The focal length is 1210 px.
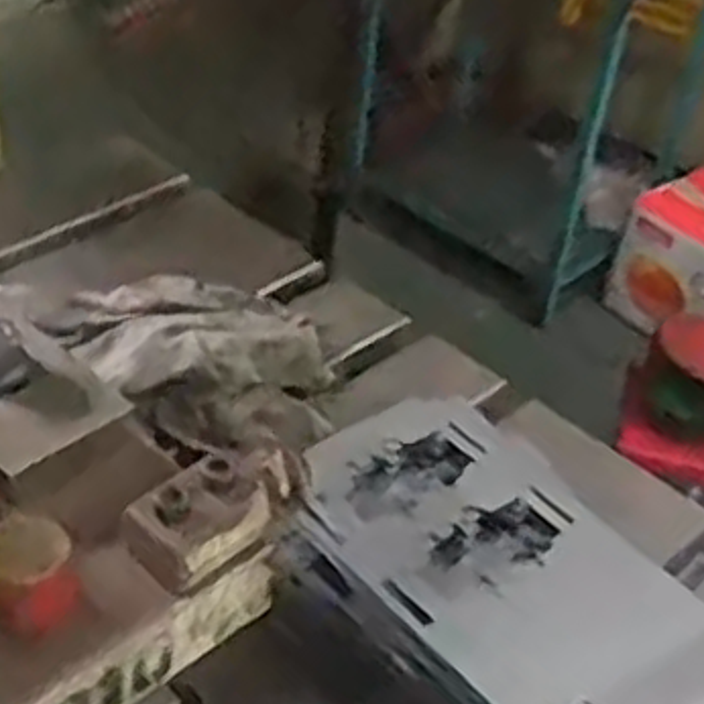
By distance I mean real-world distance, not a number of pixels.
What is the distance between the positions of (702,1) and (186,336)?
2236 mm

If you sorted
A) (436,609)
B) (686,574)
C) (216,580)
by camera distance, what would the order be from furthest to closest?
(686,574), (436,609), (216,580)

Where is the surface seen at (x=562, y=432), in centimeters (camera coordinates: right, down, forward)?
(15.0, 5.8, 87.7)

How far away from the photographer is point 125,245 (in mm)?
1084

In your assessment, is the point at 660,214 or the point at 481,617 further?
the point at 660,214

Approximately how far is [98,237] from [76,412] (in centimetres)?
46.1

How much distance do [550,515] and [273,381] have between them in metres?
0.23

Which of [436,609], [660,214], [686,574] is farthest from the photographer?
[660,214]

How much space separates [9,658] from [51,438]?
0.12 metres

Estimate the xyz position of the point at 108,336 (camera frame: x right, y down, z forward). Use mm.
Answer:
(-177, -11, 866)

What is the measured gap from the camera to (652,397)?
123.3cm

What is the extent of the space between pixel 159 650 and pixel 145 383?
0.934ft

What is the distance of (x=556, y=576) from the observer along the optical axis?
0.67 m

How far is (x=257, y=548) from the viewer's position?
0.59 metres

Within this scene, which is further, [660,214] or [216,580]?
[660,214]

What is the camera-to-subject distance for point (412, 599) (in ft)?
2.12

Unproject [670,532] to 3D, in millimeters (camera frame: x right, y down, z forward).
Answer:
(217, 124, 844)

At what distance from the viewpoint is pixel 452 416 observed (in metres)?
0.77

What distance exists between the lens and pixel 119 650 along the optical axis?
1.838ft

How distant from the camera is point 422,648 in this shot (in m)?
0.64

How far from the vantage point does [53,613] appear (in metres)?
0.53

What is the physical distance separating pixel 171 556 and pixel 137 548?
0.89 inches
